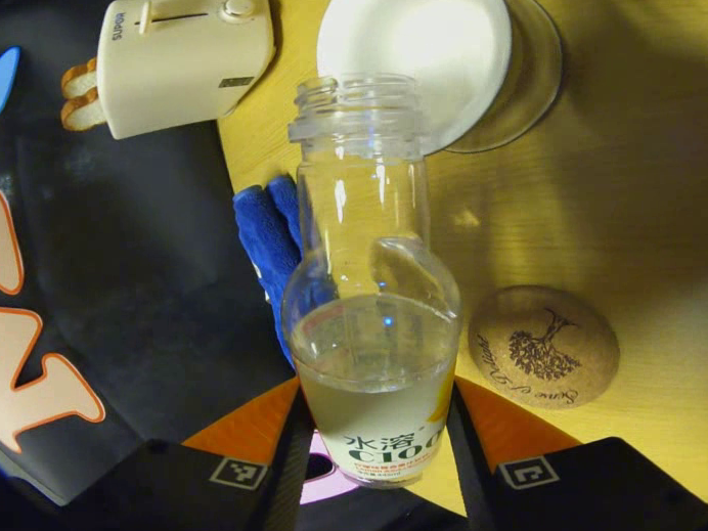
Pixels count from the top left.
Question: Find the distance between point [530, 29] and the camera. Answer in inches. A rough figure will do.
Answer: Around 3 in.

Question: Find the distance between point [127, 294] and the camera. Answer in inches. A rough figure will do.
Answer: Around 14 in.

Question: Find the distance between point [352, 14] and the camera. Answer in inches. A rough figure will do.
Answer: Around 4 in.

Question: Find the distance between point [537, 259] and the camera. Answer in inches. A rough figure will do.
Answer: Around 5 in.

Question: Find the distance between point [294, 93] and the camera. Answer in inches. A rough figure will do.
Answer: Around 9 in.

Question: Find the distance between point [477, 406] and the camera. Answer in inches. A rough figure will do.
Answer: Around 4 in.

